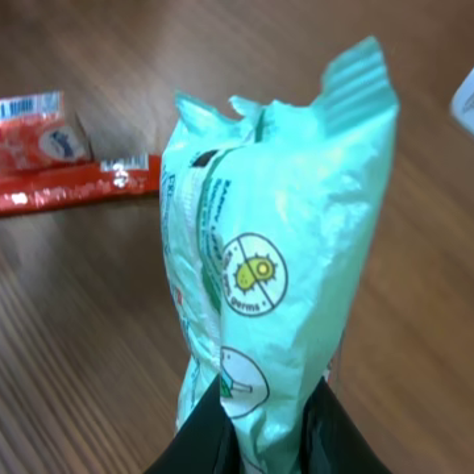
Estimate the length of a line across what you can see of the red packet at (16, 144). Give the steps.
Real size: about 4.9 cm
Opposite edges: (10, 99), (20, 171)
Apparent size = sqrt((20 - 10)^2 + (171 - 99)^2) = 73 px
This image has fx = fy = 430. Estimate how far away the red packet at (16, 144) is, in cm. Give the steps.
Distance = focal length * real size / apparent size = 430 * 4.9 / 73 = 28.9 cm
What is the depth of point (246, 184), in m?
0.071
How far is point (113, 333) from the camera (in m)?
0.271
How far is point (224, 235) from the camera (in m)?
0.070
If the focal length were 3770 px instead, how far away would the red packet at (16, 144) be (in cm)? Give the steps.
Distance = focal length * real size / apparent size = 3770 * 4.9 / 73 = 253.1 cm
